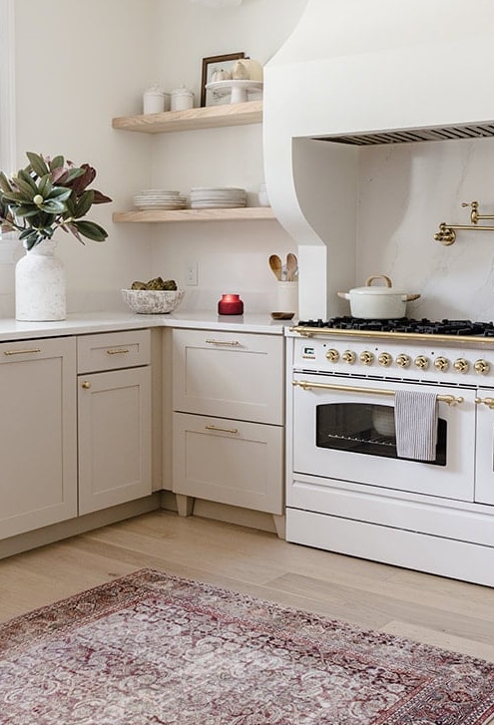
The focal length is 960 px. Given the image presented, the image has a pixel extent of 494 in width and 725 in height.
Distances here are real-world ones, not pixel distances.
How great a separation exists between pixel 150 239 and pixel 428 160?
5.28 ft

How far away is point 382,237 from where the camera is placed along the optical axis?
12.6 ft

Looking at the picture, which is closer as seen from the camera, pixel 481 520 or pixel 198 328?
pixel 481 520

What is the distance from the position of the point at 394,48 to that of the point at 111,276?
6.26 feet

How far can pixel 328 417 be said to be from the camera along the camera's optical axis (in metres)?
3.58

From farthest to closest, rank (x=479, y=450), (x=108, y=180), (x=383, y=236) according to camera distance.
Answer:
(x=108, y=180) → (x=383, y=236) → (x=479, y=450)

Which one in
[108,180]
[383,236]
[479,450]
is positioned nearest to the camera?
[479,450]

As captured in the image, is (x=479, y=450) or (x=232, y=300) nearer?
(x=479, y=450)

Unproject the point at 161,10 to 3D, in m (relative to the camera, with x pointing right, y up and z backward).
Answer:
(-0.42, 1.72, -4.64)

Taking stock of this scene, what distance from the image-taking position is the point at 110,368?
3782 millimetres

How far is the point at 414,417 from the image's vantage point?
3293 millimetres

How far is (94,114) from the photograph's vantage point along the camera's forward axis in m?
4.43

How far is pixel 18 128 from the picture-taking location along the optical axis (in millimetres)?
4069

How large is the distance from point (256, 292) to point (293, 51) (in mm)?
1232

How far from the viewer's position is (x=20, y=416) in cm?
342

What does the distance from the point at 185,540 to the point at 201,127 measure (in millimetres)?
1925

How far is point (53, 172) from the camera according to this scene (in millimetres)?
3702

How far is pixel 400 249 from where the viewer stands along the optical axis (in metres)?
3.81

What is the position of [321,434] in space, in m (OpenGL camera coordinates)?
(0.28, -0.27, -3.60)

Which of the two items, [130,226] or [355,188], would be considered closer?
[355,188]

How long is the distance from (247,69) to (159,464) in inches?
69.1

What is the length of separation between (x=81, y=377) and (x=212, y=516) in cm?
85

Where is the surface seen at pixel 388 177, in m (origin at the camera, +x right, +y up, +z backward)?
(0.56, 0.74, -3.81)
